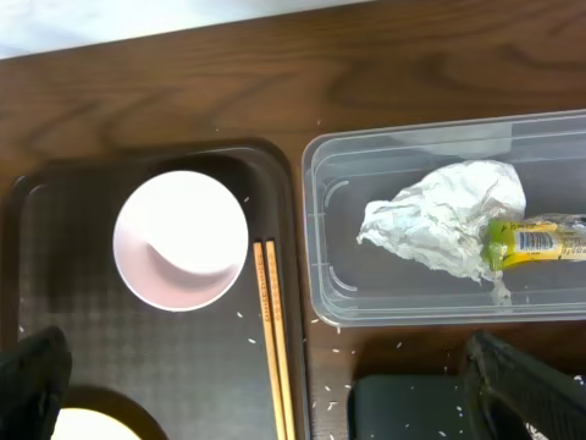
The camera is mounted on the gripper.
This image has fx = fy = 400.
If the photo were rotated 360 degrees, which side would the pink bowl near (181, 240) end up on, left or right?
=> left
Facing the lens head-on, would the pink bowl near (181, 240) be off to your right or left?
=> right
